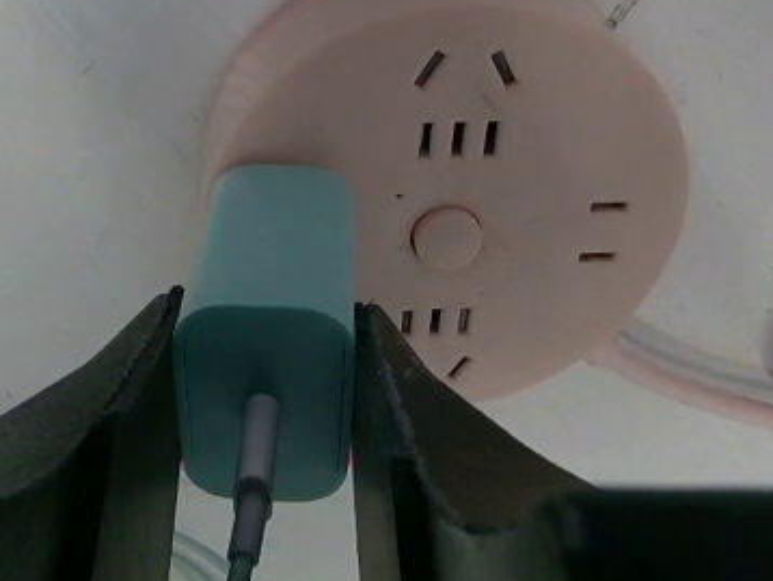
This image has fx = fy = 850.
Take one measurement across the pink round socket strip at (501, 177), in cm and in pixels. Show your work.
True span ≈ 10.2 cm
Endpoints: (292, 3), (642, 294)
Span in the image = sqrt((642 - 292)^2 + (294 - 3)^2) = 455 px
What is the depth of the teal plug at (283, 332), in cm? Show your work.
True span ≈ 2.7 cm
Endpoints: (178, 330), (353, 334)
Span in the image = sqrt((353 - 178)^2 + (334 - 330)^2) = 175 px
Distance = focal length * true span / span in the image = 850 * 2.7 / 175 = 13.1 cm
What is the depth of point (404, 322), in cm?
19.0
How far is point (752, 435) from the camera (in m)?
0.258
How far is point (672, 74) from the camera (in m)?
0.187
